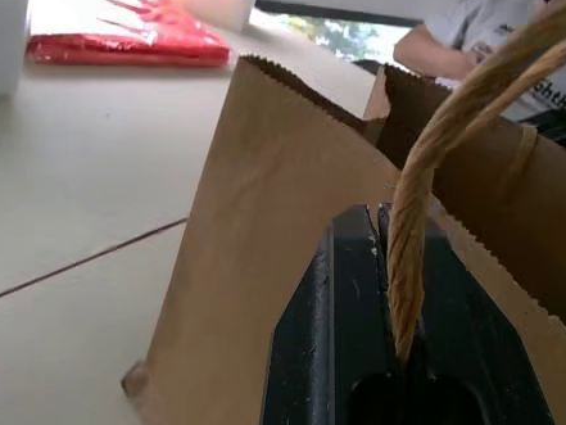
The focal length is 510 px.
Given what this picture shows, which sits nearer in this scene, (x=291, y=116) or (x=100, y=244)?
(x=291, y=116)

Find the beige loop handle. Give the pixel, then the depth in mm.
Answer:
(516, 73), 53 mm

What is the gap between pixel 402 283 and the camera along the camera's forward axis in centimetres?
6.3

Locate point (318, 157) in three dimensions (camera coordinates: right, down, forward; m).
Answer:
(0.009, -0.014, 0.130)

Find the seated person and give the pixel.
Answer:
(494,41)

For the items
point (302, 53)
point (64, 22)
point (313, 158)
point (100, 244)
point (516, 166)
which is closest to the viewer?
point (313, 158)

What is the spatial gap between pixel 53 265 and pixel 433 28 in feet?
3.45

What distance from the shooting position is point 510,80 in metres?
0.05

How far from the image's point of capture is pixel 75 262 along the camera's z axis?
28.1 centimetres

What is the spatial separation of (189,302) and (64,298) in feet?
0.33

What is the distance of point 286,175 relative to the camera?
0.14 meters

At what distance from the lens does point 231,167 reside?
0.527ft

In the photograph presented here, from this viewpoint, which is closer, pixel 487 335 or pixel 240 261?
pixel 487 335

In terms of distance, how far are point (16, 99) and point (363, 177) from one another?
1.188ft

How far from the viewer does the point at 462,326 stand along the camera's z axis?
0.200 feet

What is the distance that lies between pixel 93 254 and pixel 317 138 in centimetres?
19.7

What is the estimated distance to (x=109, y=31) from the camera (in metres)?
0.50

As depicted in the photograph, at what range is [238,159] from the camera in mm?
157

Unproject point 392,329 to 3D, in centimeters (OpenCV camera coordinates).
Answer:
(1.3, 1.4, 6.2)
